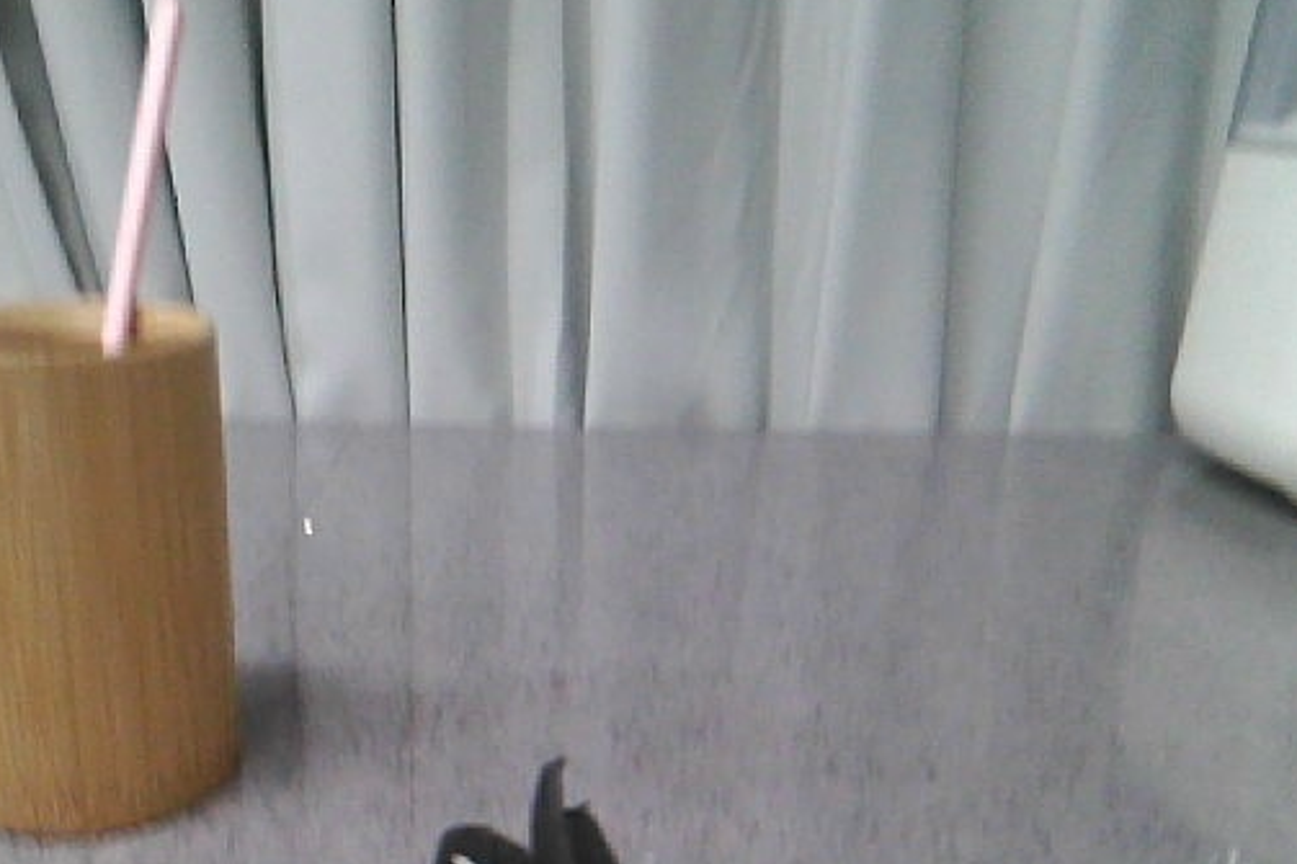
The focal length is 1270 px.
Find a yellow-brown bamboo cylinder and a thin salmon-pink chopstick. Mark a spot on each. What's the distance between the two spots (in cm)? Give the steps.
Yellow-brown bamboo cylinder: pixel (70, 473), depth ≈ 31.4 cm
Thin salmon-pink chopstick: pixel (137, 220), depth ≈ 37.5 cm
Gap across the image ≈ 7.9 cm
Depth gap = 37.5 - 31.4 = 6.1 cm
Distance = √(gap across the image² + depth gap²) = √(7.9² + 6.1²) = 10.0 cm
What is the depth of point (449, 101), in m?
0.717
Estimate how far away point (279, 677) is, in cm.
44.5
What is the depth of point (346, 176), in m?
0.733
